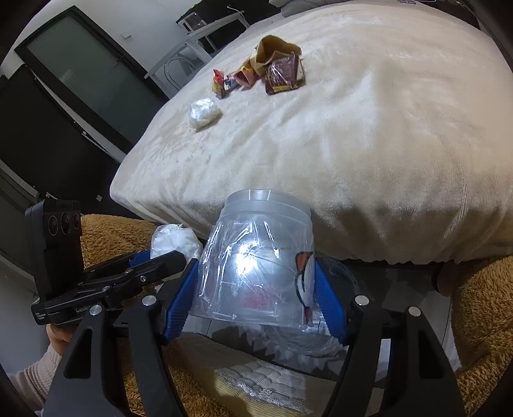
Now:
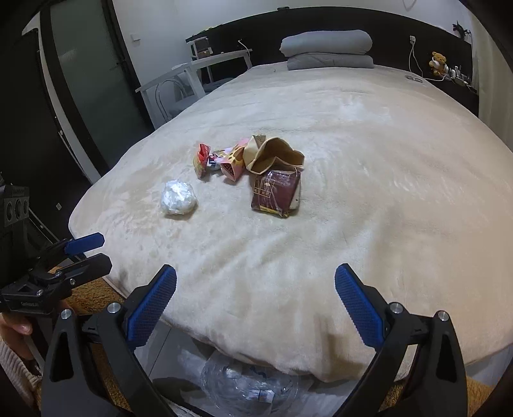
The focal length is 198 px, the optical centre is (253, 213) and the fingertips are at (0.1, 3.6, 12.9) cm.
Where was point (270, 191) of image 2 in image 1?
[277, 73]
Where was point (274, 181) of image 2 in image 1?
[278, 65]
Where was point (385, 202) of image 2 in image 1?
[379, 58]
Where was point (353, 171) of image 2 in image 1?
[346, 48]
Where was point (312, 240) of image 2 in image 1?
[323, 95]
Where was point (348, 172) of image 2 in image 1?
[340, 47]
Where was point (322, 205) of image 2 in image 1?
[324, 71]
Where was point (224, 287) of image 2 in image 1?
[253, 149]
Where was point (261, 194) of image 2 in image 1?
[271, 79]
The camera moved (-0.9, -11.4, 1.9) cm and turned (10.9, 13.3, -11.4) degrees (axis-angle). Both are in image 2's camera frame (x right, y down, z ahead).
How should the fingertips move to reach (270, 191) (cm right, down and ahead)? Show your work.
Match in image 1: (277, 73)
Lens distortion: too large to triangulate
Depth by eye ≈ 23.3 cm
Right of the camera = (x - centre x) · depth / focal length = (270 - 253) · 23.3 / 198 = 2.0 cm
Down from the camera = (y - centre y) · depth / focal length = (191 - 213) · 23.3 / 198 = -2.6 cm
From the fingertips = (right, down, depth) - fingertips = (2.0, -2.6, 23.3) - (0.1, 3.6, 12.9) = (1.9, -6.2, 10.4) cm
If I closed now, would that point be between the fingertips? no
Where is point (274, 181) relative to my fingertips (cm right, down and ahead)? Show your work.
Match in image 1: (278, 65)
Lens distortion: too large to triangulate
Depth by eye ≈ 23.2 cm
Right of the camera = (x - centre x) · depth / focal length = (274 - 253) · 23.2 / 198 = 2.5 cm
Down from the camera = (y - centre y) · depth / focal length = (181 - 213) · 23.2 / 198 = -3.7 cm
From the fingertips = (right, down, depth) - fingertips = (2.5, -3.7, 23.2) - (0.1, 3.6, 12.9) = (2.4, -7.3, 10.3) cm
If I closed now, would that point be between the fingertips? no
